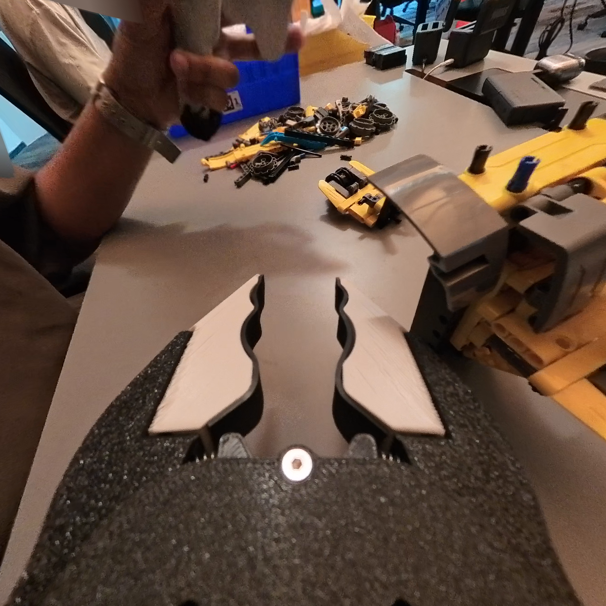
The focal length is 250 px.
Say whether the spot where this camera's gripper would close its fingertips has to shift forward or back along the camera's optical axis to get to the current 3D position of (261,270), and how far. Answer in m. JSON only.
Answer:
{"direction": "forward", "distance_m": 0.100}

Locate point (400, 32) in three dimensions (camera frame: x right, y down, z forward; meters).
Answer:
(1.232, -3.419, 3.216)

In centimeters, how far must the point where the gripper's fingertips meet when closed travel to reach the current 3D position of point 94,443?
11.5

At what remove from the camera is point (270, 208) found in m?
0.31

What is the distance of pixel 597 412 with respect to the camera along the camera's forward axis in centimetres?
8.6

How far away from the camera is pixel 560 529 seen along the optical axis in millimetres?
121

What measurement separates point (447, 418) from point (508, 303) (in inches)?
3.01

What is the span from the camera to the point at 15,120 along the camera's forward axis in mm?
3049

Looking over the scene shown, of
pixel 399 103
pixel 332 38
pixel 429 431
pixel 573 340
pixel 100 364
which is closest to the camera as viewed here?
pixel 429 431

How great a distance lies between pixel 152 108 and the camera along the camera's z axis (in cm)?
23.9

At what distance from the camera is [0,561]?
0.502 ft

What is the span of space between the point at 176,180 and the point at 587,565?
52.8 centimetres

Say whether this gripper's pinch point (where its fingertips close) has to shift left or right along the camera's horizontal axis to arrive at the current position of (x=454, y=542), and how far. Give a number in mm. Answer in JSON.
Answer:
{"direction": "right", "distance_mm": 25}

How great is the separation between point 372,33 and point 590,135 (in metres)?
0.76

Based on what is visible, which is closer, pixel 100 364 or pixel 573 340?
pixel 573 340

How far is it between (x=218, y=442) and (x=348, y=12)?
87.8 centimetres

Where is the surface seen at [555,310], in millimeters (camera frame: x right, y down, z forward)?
(79, 2, 79)

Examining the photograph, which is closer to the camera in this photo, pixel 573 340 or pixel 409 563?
pixel 409 563

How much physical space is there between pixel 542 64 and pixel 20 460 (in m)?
0.77

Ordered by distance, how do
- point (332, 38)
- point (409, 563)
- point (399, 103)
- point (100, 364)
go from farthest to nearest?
point (332, 38) > point (399, 103) > point (100, 364) > point (409, 563)

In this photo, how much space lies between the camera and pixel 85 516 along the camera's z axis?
48 millimetres

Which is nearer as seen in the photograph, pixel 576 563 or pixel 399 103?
pixel 576 563

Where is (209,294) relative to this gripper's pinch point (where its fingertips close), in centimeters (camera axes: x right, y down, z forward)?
(-9.0, 0.7, 9.2)

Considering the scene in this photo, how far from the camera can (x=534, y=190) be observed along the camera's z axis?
8.4cm

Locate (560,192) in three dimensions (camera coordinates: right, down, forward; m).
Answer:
(0.082, -0.035, 0.081)

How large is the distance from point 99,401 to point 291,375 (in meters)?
0.15

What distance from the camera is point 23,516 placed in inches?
6.22
